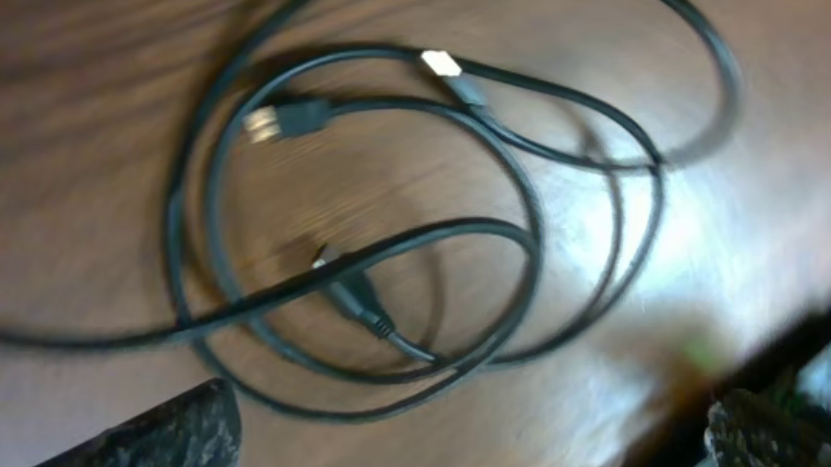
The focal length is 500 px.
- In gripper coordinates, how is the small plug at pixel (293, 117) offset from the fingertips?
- 7.6 centimeters to the left / 2.7 centimeters up / 12.6 centimeters forward.
